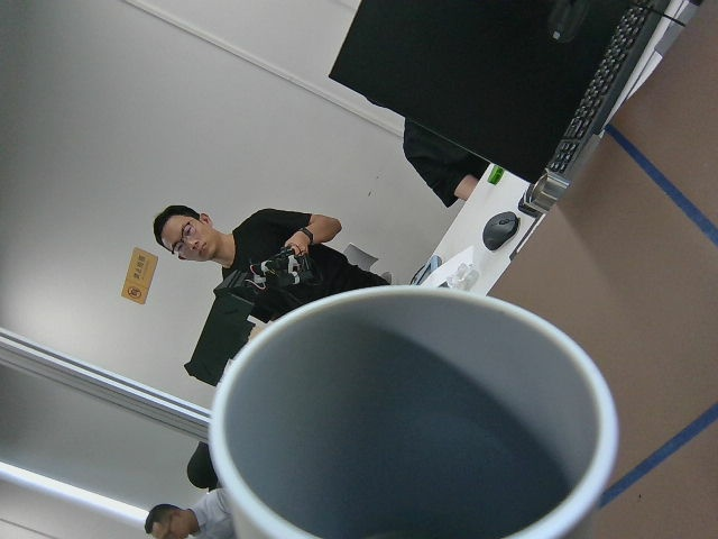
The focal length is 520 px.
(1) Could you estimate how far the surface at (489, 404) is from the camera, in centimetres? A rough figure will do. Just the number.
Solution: 14
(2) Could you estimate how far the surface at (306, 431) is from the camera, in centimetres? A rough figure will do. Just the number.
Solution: 13
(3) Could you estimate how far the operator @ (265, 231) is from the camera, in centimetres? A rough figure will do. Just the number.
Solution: 202
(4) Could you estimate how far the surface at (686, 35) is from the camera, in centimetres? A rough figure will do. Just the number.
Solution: 58
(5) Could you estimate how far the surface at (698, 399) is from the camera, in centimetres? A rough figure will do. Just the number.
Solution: 37
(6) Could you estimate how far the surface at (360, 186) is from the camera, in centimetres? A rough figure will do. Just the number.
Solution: 273
